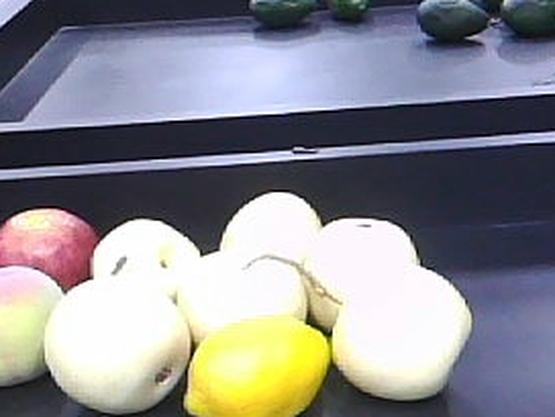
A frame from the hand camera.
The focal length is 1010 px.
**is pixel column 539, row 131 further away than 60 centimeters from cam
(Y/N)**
Y

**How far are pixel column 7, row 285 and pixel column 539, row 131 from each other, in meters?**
My estimate is 0.496 meters.

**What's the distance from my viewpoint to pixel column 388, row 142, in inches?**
Close to 36.4 inches.

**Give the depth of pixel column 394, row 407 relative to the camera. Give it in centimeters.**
The depth is 60.7 centimeters.

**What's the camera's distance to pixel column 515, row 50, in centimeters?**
Its depth is about 132.3 centimeters.

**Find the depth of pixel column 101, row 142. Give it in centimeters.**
It's about 92.8 centimeters away.

